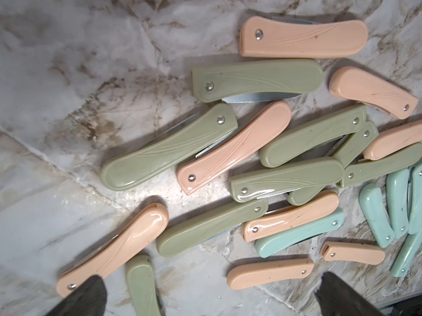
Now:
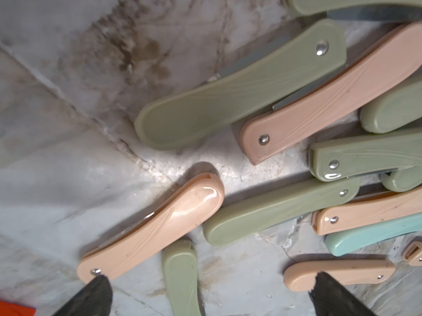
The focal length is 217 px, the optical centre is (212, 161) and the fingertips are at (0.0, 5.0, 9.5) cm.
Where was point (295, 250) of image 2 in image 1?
[233, 256]
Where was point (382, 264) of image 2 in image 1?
[304, 262]
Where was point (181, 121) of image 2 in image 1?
[132, 171]
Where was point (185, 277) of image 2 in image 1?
[145, 285]
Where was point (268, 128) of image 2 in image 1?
[193, 170]
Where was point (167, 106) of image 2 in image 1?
[122, 160]
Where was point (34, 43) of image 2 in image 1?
[28, 128]
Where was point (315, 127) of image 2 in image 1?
[225, 167]
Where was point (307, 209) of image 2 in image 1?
[233, 223]
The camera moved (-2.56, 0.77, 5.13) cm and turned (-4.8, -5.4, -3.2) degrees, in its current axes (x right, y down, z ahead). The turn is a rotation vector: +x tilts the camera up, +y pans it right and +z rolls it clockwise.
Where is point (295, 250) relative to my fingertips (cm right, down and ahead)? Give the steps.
Match in image 1: (233, 256)
Lens distortion: small
Without the rotation = (233, 256) rotated by (4.8, 5.4, 3.2) degrees = (248, 238)
Parallax in x = 248 - 295 = -47 px
Pixels from centre = 248 - 212 = 36 px
Depth = (focal length * move right - pixels from centre * move ahead) / parallax = (217 * (-2.56) - 36 * 5.13) / (-47) = (-555.52 - 184.68) / (-47) = -740.2 / (-47) = 15.7 cm
Right of the camera ~ 6.0 cm
Down from the camera ~ 6.0 cm
From the fingertips = (right, down, depth) - fingertips = (6.0, 6.0, 15.7) - (0.0, 5.0, 9.5) = (6.0, 1.0, 6.2) cm
Between the fingers? no
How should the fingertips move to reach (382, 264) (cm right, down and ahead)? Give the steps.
Match in image 1: (304, 262)
Lens distortion: small
Without the rotation = (304, 262) rotated by (4.8, 5.4, 3.2) degrees = (320, 250)
Parallax in x = 320 - 382 = -62 px
Pixels from centre = 320 - 212 = 108 px
Depth = (focal length * move right - pixels from centre * move ahead) / parallax = (217 * (-2.56) - 108 * 5.13) / (-62) = (-555.52 - 554.04) / (-62) = -1109.56 / (-62) = 17.9 cm
Right of the camera ~ 14.1 cm
Down from the camera ~ 8.0 cm
From the fingertips = (right, down, depth) - fingertips = (14.1, 8.0, 17.9) - (0.0, 5.0, 9.5) = (14.1, 3.0, 8.4) cm
Between the fingers? no
